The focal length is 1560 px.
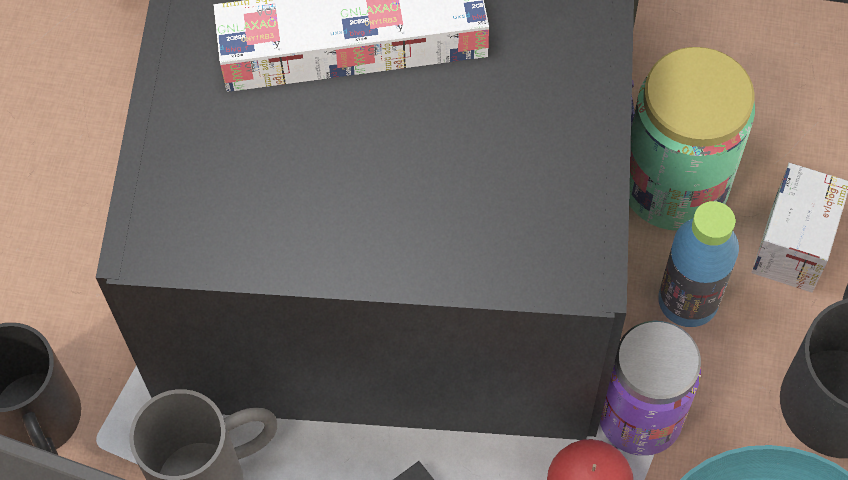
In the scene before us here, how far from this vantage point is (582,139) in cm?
106.8

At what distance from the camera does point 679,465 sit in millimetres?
1205

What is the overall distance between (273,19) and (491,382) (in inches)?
11.81

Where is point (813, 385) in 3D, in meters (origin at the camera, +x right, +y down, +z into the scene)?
(0.283, 0.106, 1.137)

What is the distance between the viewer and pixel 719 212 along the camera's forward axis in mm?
1147

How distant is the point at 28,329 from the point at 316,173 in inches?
10.47

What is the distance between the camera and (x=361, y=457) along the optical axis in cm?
121.1

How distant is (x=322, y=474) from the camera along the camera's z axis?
1205mm

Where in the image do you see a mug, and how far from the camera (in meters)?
(23,378), 1.241 meters

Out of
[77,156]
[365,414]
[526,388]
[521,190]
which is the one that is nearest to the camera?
[521,190]

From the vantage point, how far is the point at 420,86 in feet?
3.574

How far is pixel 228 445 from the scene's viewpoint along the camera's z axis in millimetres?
1123

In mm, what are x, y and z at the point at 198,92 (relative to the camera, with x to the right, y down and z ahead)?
(-157, -103, 1090)

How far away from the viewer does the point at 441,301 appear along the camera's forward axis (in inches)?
39.94

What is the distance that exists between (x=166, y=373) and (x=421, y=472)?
20.4cm

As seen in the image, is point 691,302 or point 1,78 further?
point 1,78

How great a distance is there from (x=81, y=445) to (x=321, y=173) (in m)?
0.327

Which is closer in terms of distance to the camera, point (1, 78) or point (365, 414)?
point (365, 414)
